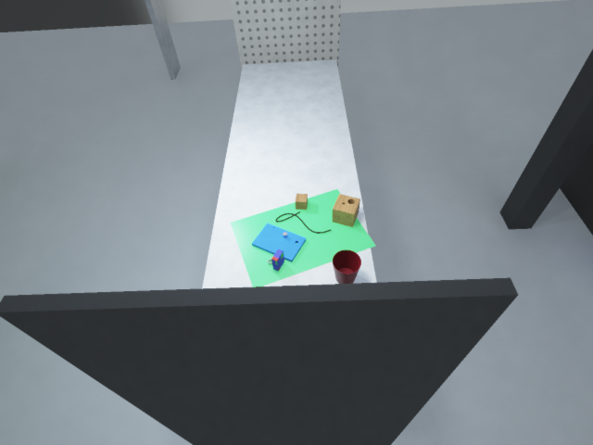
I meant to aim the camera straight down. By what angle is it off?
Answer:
41 deg.
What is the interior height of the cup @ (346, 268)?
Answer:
7.7 cm.
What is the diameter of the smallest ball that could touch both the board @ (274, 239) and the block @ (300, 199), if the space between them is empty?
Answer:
10.5 cm.
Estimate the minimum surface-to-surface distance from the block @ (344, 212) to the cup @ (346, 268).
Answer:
15.5 cm.
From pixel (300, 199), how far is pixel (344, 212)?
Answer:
16.5 cm.
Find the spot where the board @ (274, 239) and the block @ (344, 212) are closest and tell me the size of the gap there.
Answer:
11.5 cm.
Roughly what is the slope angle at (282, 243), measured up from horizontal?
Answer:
0 deg.
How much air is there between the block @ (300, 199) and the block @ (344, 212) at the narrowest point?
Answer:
10.0 cm.
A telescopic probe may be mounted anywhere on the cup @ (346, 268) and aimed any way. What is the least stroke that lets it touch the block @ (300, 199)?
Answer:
25.9 cm.
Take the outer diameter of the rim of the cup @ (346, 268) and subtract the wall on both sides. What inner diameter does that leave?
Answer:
7.9 cm.
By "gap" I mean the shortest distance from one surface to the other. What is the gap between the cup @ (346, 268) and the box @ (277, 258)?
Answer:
15.3 cm.
